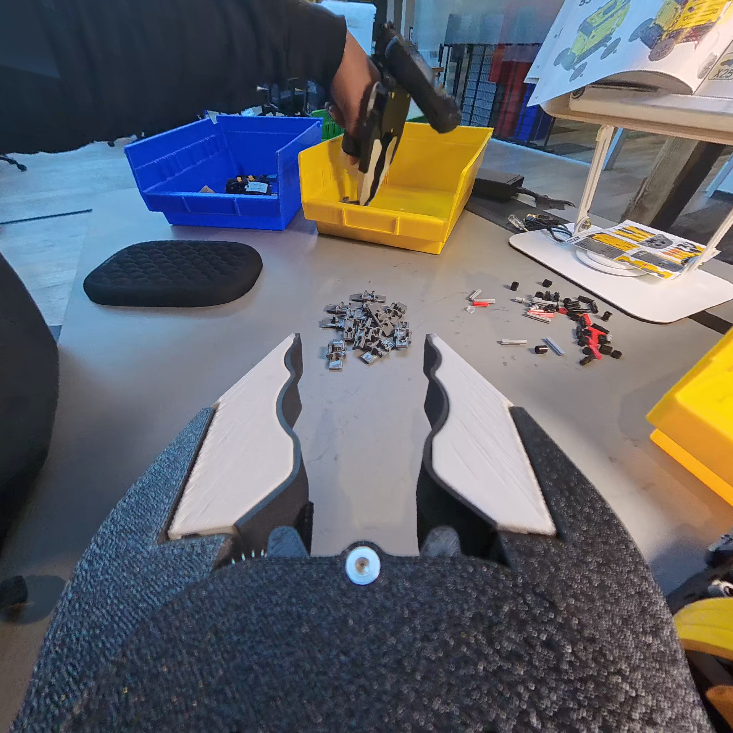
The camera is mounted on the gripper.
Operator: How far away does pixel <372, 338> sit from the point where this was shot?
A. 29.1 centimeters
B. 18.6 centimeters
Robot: A. 29.1 centimeters
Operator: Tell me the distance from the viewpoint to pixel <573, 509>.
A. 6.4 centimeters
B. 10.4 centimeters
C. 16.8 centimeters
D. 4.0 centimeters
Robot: A. 6.4 centimeters
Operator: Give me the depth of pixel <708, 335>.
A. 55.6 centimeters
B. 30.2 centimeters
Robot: B. 30.2 centimeters
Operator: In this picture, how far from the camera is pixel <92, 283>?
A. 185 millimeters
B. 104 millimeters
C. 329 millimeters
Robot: C. 329 millimeters
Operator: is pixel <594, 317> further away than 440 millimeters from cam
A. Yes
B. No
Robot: B. No
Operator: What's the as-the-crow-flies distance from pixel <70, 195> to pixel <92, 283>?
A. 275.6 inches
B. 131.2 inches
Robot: B. 131.2 inches
